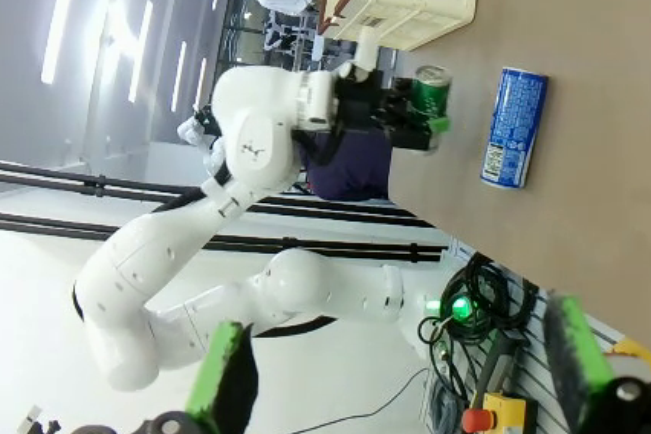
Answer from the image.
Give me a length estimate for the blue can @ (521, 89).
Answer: 13.2 cm
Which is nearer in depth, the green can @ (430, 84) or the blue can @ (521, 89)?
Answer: the blue can
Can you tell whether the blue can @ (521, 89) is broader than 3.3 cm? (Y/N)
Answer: Y
